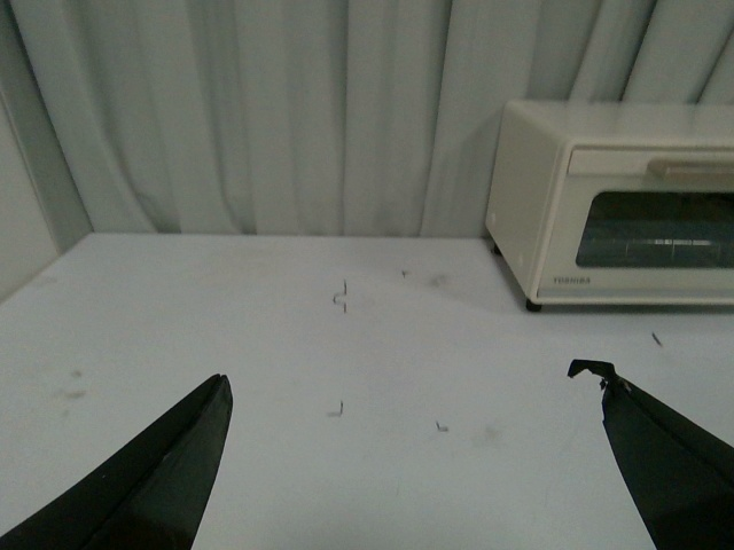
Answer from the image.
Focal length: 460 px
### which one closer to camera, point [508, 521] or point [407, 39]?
Point [508, 521]

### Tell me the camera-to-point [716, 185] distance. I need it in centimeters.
44.0 centimetres

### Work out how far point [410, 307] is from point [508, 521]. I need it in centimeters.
27.3 centimetres

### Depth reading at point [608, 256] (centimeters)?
49.2 centimetres

